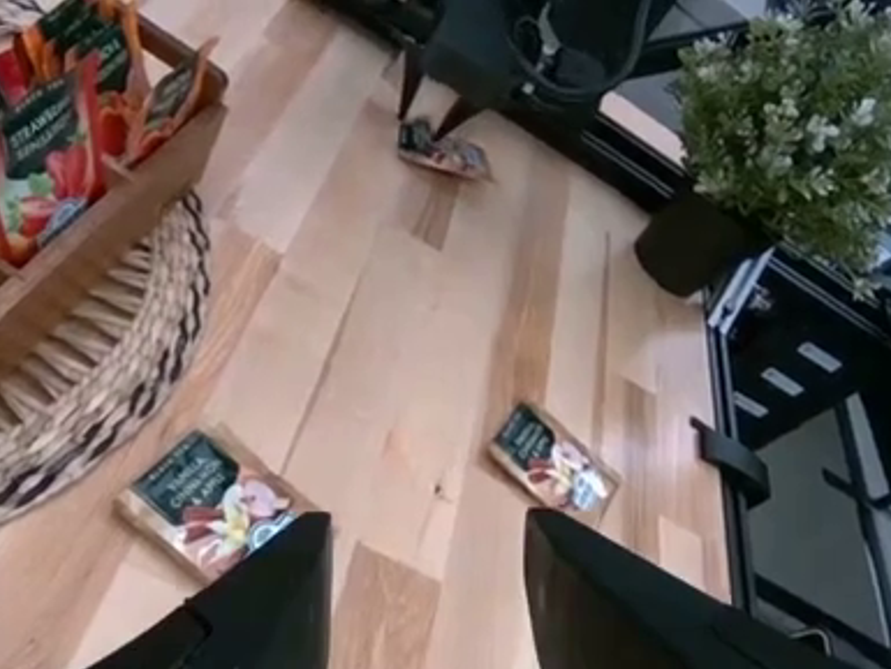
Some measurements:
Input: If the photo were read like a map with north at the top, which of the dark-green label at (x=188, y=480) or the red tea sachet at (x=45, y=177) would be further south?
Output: the dark-green label
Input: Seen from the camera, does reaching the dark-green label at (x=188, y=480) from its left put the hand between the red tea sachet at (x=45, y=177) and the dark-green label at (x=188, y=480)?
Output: yes
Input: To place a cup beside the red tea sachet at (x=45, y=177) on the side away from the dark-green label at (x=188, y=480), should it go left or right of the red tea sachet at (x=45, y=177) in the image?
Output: left
